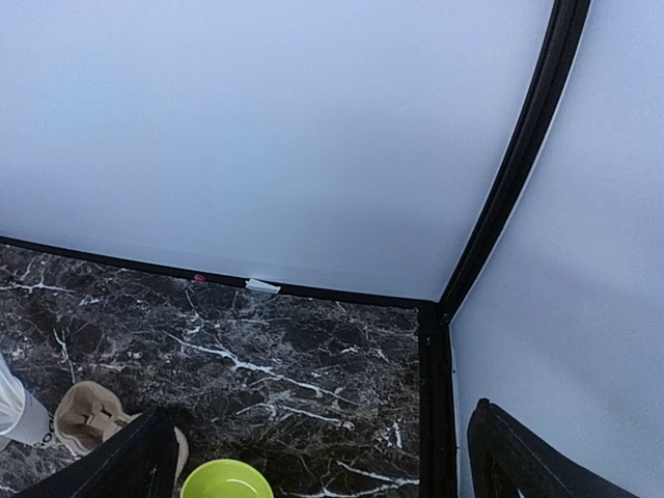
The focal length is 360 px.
Q: In this image, which is closer: the spot at pixel 252,87 or the spot at pixel 108,462?
A: The spot at pixel 108,462
Q: In this image, which is closer: the spot at pixel 598,301 or the spot at pixel 67,241?
A: The spot at pixel 598,301
Q: Give me the range from the camera to the spot at pixel 485,288.
A: About 509 millimetres
Q: What depth would a depth sensor at the camera report for the spot at pixel 198,156?
A: About 479 millimetres
